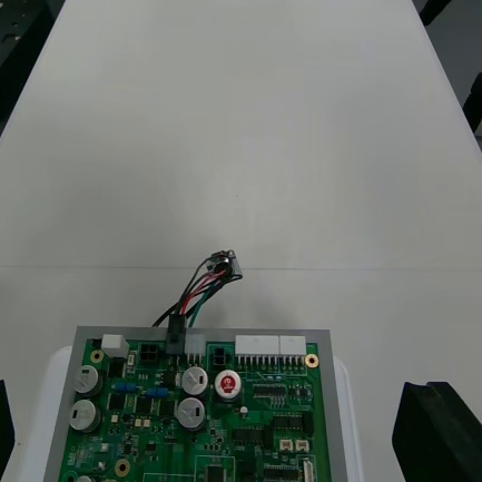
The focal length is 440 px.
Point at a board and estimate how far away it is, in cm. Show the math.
Position in the image: (262, 444)
Edge pixels: (67, 438), (326, 438)
Size in the image = 326 - 67 = 259 px
Real size ~ 17.4 cm
Distance from the camera = focal length * real size / size in the image = 440 * 17.4 / 259 = 29.6 cm
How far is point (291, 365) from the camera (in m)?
0.311
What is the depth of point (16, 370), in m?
0.452
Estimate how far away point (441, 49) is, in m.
2.063
